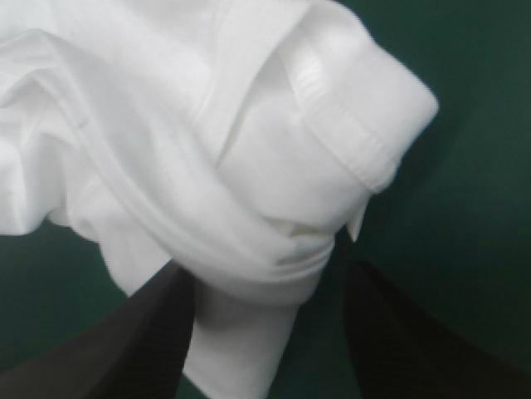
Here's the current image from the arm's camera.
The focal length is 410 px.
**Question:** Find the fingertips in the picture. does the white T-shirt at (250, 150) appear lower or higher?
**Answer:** In the picture, the white T-shirt at (250, 150) appears higher than the fingertips.

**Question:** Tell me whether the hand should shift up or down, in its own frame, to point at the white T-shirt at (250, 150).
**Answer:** For pointing at the white T-shirt at (250, 150), the required vertical shift in gripper coordinates is up.

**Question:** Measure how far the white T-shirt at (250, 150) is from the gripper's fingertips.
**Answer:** The fingertips are 4.2 cm from the white T-shirt at (250, 150).

